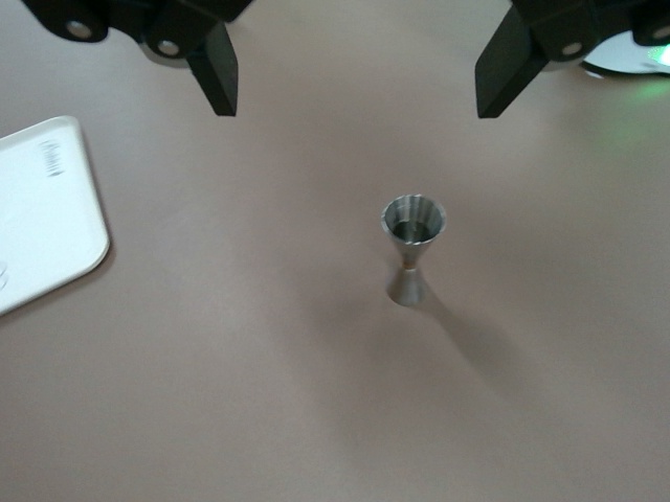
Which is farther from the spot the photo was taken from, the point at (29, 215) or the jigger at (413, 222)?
The point at (29, 215)
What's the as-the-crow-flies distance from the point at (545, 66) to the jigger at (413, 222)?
0.221 meters
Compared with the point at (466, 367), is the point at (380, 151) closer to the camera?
No
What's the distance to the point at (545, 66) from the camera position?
0.119 meters
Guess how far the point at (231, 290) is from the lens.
0.428 meters
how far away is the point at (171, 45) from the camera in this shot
0.102 meters
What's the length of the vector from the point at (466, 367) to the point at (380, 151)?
0.280 meters
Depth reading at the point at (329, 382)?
0.366 meters
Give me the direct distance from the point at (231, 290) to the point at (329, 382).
0.142 meters
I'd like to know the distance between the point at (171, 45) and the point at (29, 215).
0.542 meters
